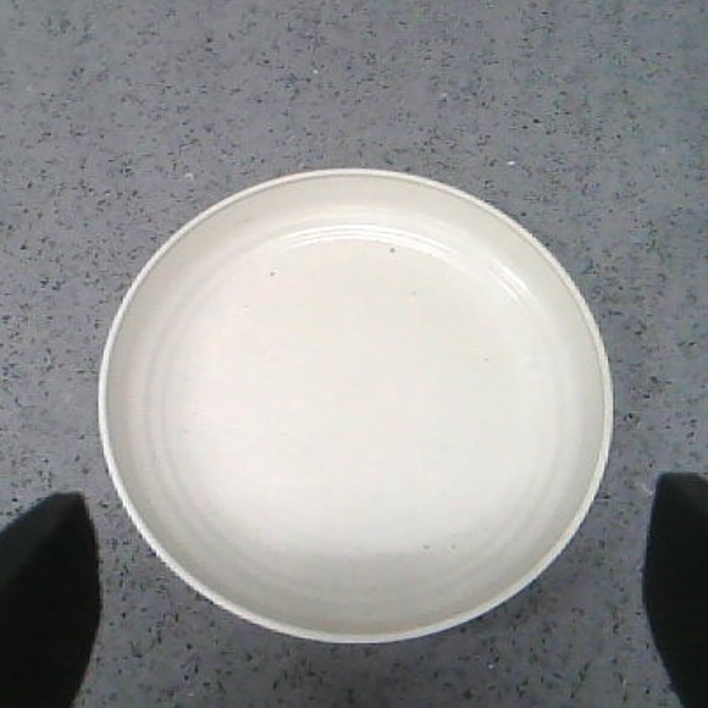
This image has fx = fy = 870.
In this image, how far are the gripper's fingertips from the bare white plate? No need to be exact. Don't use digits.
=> Two hundred twenty-six millimetres.
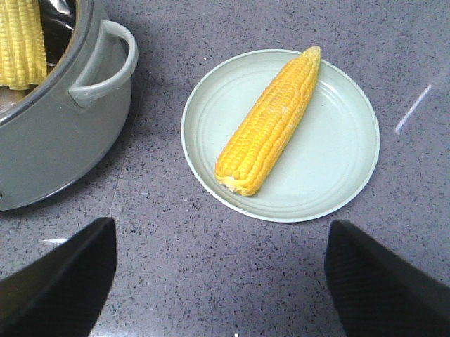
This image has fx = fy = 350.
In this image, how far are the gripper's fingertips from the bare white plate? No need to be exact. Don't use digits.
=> Two hundred fifty-two millimetres.
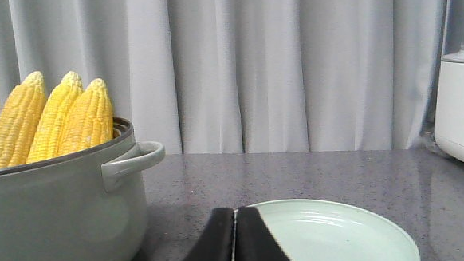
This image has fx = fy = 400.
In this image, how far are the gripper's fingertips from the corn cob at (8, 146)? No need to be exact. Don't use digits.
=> Three hundred sixty-three millimetres.
